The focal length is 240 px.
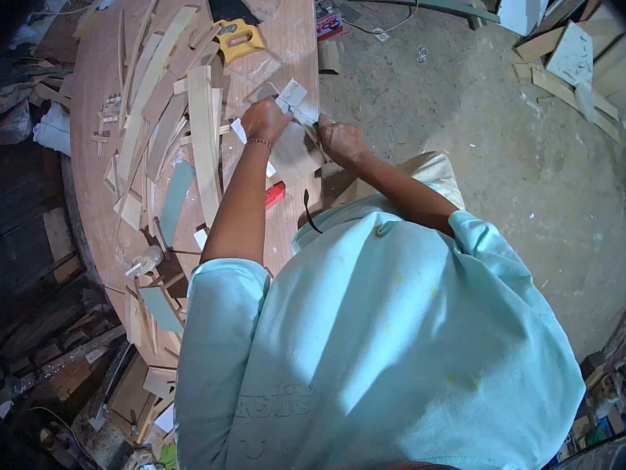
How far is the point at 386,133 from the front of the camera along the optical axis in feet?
3.564

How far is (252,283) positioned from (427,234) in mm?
185

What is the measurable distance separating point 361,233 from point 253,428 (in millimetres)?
218

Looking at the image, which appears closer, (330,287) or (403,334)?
(403,334)

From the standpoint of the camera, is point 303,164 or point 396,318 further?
point 303,164

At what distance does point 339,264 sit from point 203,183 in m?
0.436

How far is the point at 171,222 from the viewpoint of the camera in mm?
631

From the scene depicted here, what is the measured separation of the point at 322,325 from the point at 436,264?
0.117 m

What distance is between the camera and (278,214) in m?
0.547

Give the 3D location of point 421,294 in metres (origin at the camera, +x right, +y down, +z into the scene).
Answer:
(0.093, 0.050, 0.186)

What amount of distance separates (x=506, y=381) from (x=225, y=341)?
206mm

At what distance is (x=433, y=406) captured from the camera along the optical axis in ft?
0.344

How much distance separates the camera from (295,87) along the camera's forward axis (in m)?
0.344

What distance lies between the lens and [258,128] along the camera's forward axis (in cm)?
35.5

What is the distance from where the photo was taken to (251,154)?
32.6 cm

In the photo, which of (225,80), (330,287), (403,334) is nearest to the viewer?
(403,334)

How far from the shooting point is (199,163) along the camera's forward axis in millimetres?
490

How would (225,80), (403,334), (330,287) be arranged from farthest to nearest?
(225,80), (330,287), (403,334)

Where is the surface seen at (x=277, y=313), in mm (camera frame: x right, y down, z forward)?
(-31, 67, 200)

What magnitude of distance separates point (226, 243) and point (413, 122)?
114.0 centimetres

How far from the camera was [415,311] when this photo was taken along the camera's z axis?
17.8cm

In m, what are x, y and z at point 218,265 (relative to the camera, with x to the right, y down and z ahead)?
(-0.091, 0.028, 0.218)
